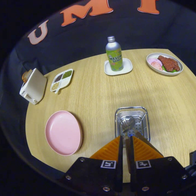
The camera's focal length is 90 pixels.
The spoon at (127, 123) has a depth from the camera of 248 millimetres.
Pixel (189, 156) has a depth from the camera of 109 millimetres.
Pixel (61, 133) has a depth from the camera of 332 millimetres.
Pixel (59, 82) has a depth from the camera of 514 millimetres.
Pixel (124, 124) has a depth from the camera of 249 millimetres.
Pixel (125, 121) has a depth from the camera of 254 millimetres.
